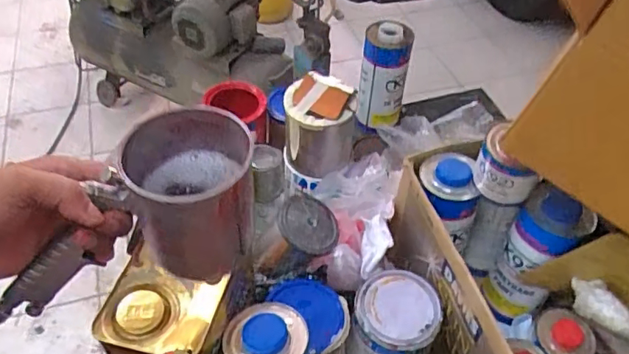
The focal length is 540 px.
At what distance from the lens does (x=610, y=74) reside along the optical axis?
49.5 cm

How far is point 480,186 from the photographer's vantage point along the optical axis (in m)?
0.663

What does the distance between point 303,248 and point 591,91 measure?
36.0 cm

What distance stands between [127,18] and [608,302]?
1668mm

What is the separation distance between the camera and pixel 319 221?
689 millimetres

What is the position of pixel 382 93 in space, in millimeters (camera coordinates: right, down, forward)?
(124, -152, 980)

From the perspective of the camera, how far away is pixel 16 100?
2298 millimetres

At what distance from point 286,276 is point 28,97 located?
2.036 meters

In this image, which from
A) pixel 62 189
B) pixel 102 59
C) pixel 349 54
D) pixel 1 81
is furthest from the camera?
pixel 1 81

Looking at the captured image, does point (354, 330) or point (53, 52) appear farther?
point (53, 52)

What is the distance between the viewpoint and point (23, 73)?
242.4 centimetres

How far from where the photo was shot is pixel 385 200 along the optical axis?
2.458 feet

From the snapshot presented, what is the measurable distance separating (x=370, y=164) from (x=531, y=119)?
284mm

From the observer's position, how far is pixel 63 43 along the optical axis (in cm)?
259.0

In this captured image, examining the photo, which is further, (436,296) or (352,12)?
(352,12)

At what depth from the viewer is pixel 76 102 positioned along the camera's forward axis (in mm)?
2296

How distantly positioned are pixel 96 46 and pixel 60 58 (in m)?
0.599

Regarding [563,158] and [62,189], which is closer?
[62,189]

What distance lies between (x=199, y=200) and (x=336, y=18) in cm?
92.9

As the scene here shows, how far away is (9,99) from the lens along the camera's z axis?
2.284 meters

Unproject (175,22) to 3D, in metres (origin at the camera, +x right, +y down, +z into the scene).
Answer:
(-0.431, -0.478, 1.668)

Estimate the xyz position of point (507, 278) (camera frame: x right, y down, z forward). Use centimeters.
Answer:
(25.6, 13.4, 71.3)

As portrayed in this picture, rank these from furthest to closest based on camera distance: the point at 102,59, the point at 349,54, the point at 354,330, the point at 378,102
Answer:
the point at 102,59 → the point at 349,54 → the point at 378,102 → the point at 354,330
